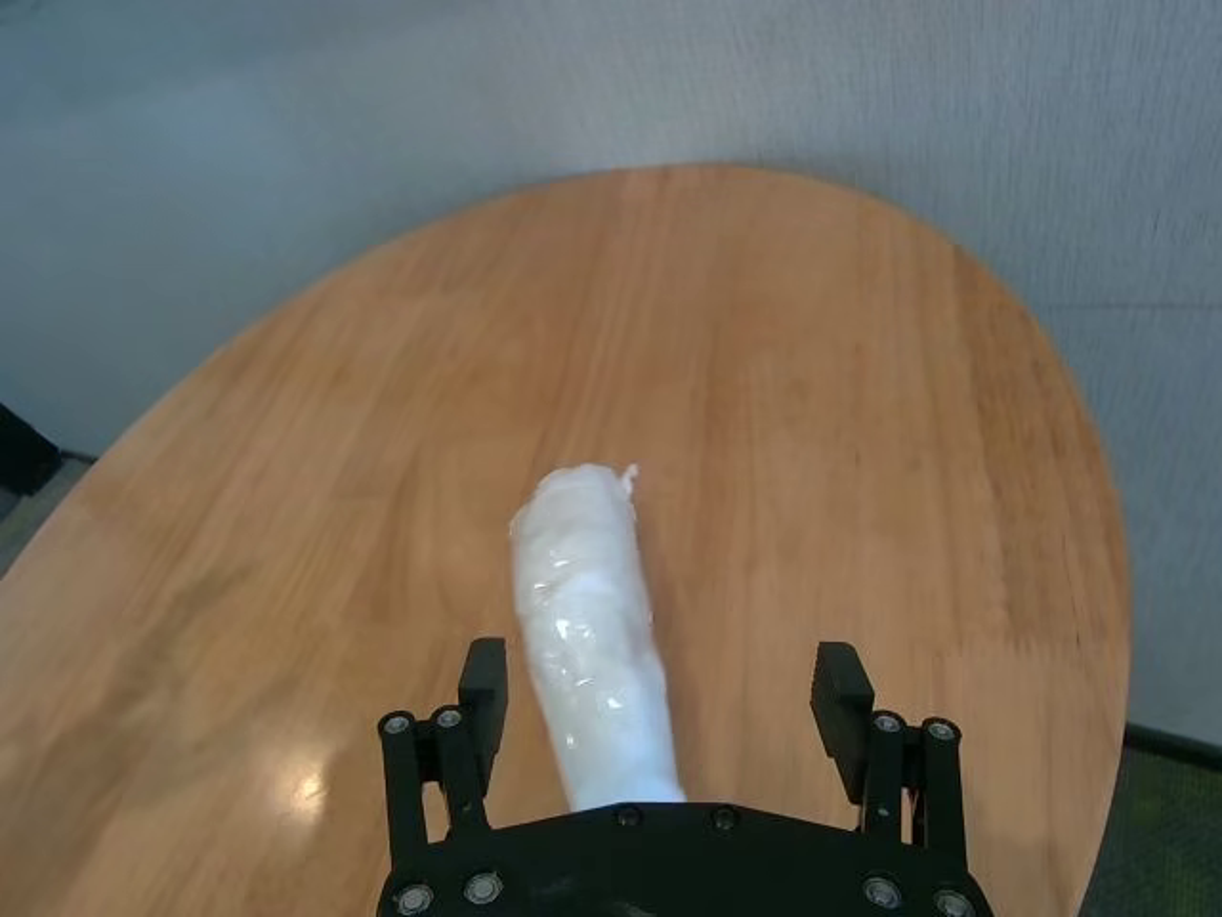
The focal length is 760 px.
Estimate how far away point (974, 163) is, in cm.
41.5
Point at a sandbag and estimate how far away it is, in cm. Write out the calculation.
Location: (596, 640)
Edge pixels: (525, 648), (654, 629)
Size in the image = sqrt((654 - 525)**2 + (648 - 629)**2) = 130 px
Actual size ~ 4.4 cm
Depth = focal length * actual size / size in the image = 760 * 4.4 / 130 = 25.7 cm
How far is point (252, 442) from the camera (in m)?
0.467
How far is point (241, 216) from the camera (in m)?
0.778
